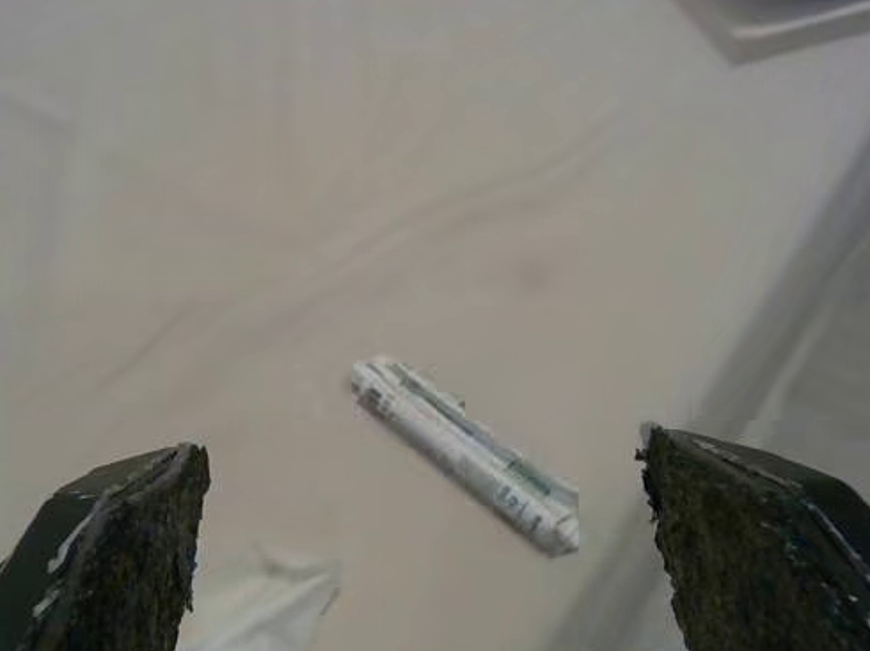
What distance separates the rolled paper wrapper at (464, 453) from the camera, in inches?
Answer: 14.9 in
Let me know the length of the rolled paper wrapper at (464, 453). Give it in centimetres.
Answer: 15.4 cm
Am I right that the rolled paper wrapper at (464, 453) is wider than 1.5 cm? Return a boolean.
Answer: true
